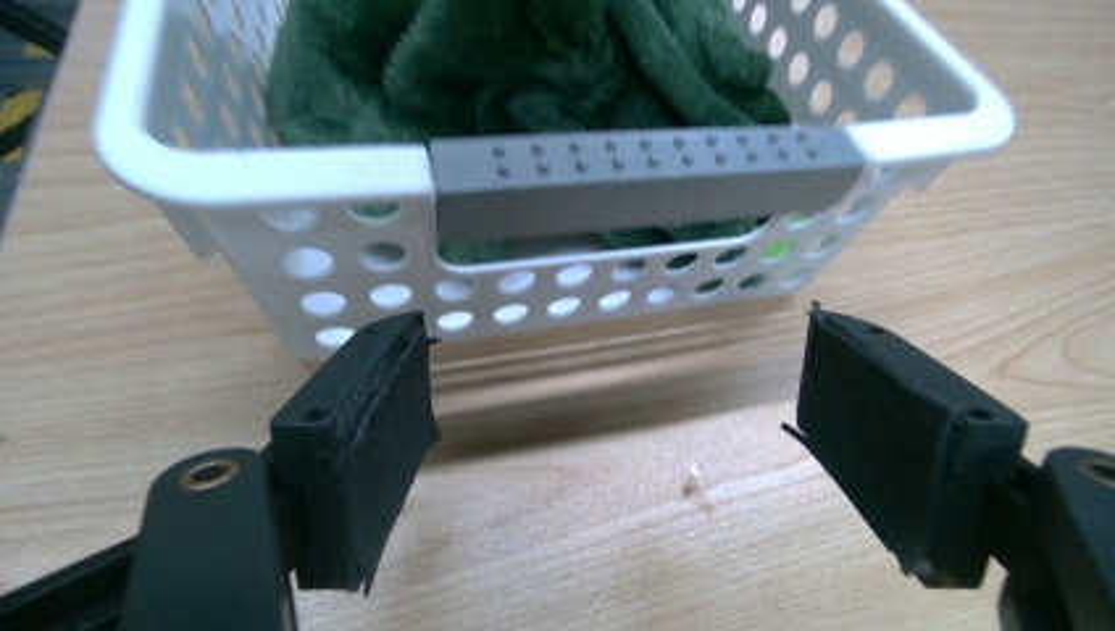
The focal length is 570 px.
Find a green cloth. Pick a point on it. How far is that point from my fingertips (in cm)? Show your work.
Where the fingertips would meet: at (606, 353), depth ≈ 11.4 cm
Green cloth: at (527, 67), depth ≈ 16.3 cm
Forward = object depth − fingertip depth = 16.3 − 11.4 = 4.9 cm
Right of the fingertips ≈ -1.8 cm
Down from the fingertips ≈ -7.9 cm
Distance = √(forward² + right² + down²) = √(4.9² + (-1.8)² + (-7.9)²) = 9.5 cm
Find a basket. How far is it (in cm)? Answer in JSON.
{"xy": [224, 169], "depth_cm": 8.2}
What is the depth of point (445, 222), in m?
0.093
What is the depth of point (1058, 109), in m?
0.277
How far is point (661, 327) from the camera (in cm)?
17.1
